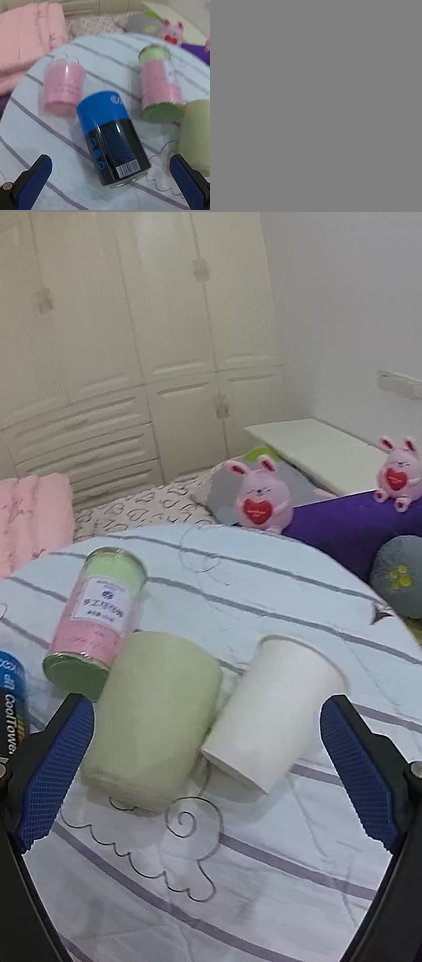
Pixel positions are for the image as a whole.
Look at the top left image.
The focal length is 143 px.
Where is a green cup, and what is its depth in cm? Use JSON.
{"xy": [201, 136], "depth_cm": 16.0}
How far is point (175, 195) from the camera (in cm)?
17.2
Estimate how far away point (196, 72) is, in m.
0.301
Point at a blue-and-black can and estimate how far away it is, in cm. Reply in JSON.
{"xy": [113, 138], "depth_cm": 14.7}
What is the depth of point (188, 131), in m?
0.177
